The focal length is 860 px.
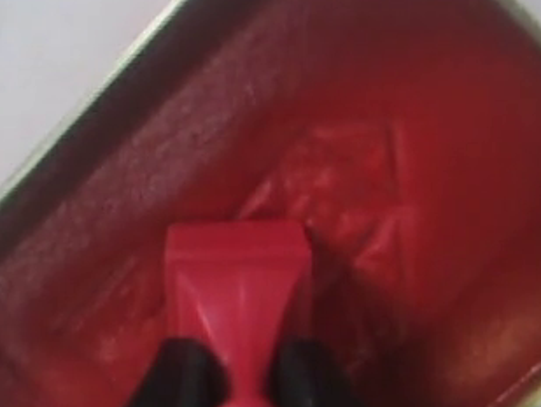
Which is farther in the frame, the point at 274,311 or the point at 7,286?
the point at 7,286

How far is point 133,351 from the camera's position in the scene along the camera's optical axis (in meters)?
0.141

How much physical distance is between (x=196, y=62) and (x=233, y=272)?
1.54 inches

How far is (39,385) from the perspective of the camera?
0.465 feet

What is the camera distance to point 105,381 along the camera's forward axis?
0.465ft

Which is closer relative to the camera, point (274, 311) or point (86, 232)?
point (274, 311)

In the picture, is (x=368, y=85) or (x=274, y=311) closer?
(x=274, y=311)

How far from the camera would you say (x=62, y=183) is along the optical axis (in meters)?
0.136

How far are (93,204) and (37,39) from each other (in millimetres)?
33

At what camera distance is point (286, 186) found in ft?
0.446

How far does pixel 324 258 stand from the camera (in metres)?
0.138

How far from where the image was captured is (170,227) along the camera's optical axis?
128 millimetres

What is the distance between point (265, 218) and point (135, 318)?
0.027 metres

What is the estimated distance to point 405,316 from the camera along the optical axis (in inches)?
5.59

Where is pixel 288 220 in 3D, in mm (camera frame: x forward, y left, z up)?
(131, -3, -3)

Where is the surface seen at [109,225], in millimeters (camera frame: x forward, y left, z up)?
(136, 26, -3)

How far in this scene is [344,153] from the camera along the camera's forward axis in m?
0.137

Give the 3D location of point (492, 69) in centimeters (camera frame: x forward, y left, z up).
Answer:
(13.9, -3.5, 2.1)

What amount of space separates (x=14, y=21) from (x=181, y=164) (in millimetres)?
41

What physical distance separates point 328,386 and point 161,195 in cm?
4.7
